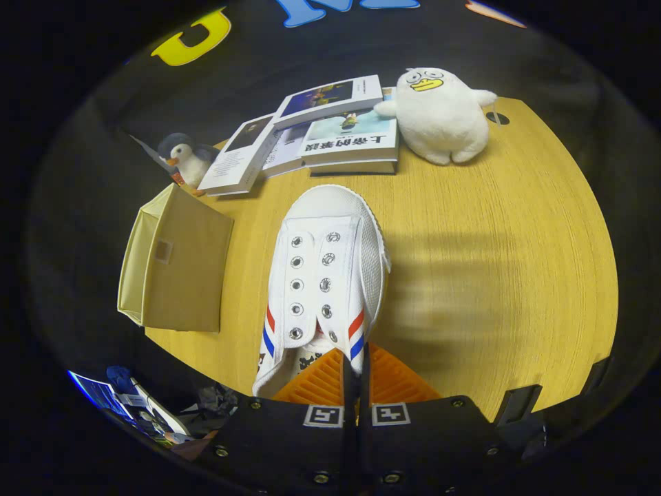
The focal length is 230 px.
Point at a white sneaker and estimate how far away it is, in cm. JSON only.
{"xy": [326, 275], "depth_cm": 13.1}
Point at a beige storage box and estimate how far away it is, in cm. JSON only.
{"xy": [179, 264], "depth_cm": 29.5}
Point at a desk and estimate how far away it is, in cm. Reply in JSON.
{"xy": [495, 275], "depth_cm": 26.1}
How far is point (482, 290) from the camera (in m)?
0.261
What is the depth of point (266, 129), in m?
0.432
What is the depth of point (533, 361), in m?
0.200
